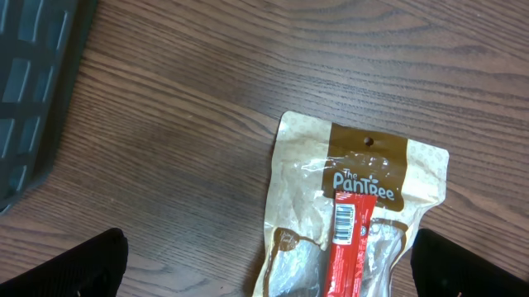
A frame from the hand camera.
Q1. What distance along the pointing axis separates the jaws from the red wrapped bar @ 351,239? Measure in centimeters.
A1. 8.9

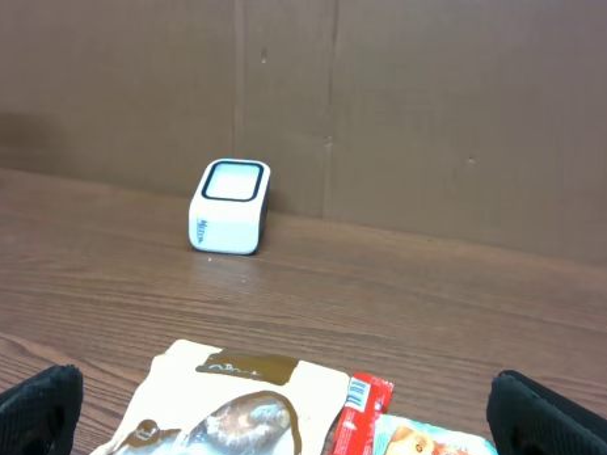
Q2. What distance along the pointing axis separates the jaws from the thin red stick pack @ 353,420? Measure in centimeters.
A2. 14.6

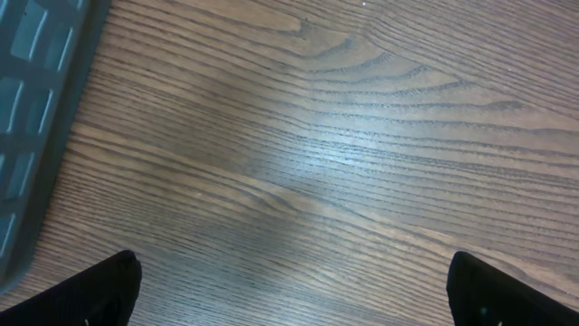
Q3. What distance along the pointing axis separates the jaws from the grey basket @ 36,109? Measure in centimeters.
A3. 8.1

